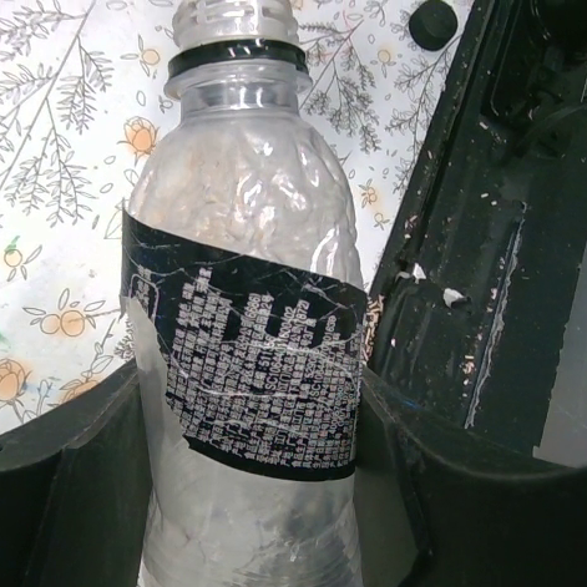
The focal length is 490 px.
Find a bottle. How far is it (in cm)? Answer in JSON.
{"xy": [244, 295], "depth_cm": 8.7}
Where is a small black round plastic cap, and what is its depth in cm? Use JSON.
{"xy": [433, 24], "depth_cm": 31.4}
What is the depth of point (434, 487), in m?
0.068
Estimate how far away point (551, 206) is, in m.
0.333
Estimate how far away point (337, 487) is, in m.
0.101
